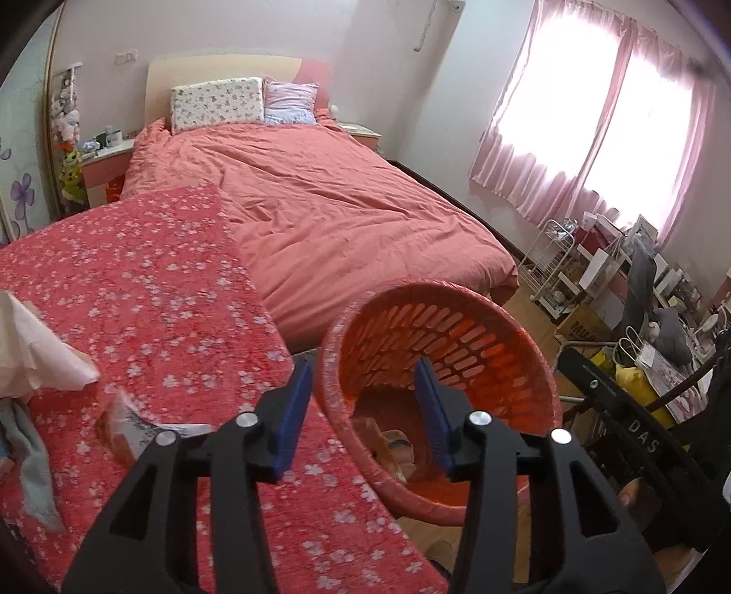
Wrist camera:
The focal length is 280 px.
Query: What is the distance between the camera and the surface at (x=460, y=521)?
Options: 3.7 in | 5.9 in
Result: 5.9 in
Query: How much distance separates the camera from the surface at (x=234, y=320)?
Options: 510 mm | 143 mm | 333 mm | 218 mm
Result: 218 mm
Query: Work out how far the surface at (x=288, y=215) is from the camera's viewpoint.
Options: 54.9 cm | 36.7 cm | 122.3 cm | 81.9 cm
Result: 81.9 cm
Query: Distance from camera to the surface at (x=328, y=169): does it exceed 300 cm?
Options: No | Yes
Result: No
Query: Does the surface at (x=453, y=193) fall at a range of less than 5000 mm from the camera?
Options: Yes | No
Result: Yes
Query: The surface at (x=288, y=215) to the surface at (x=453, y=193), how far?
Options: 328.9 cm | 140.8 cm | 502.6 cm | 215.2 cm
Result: 215.2 cm
